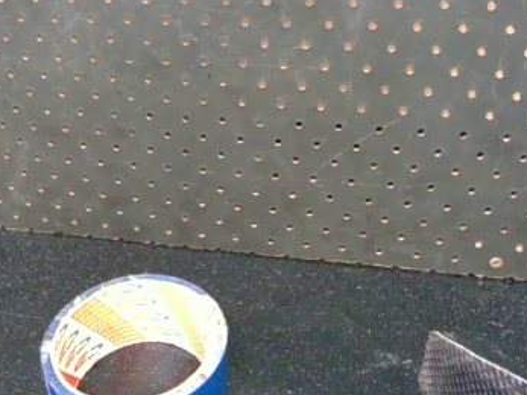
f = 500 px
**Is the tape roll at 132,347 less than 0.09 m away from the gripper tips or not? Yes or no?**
no

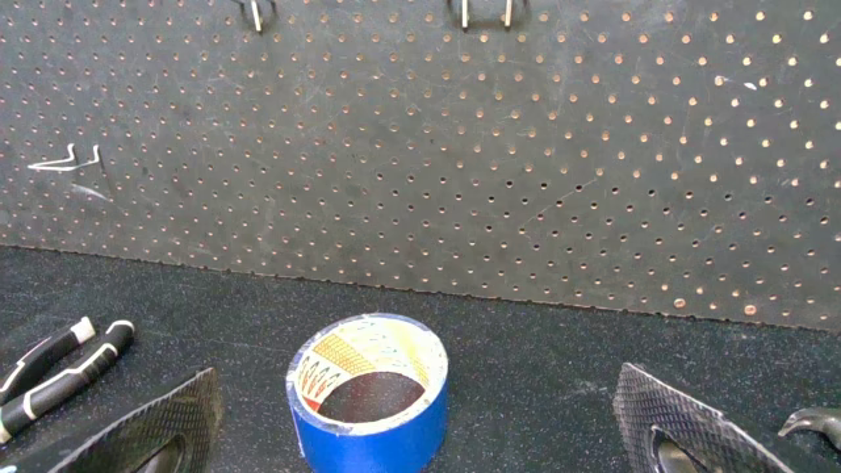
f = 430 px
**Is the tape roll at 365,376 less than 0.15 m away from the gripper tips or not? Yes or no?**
no

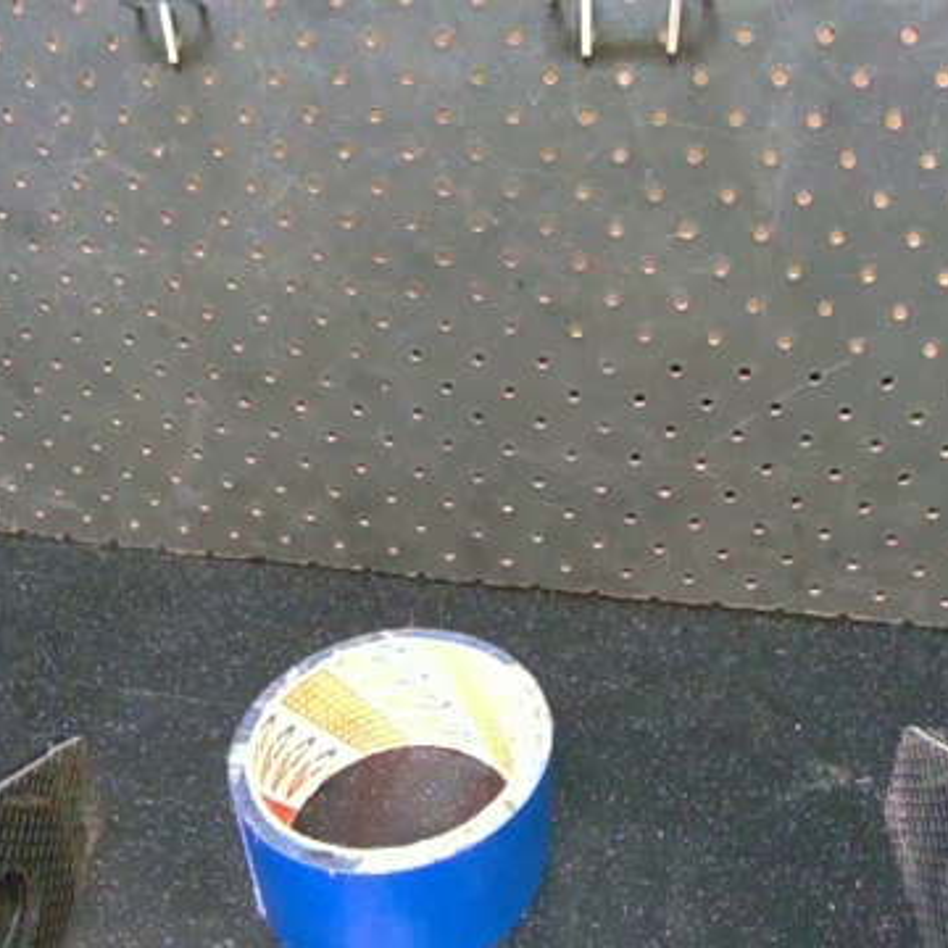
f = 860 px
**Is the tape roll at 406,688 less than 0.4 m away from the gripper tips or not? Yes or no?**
yes

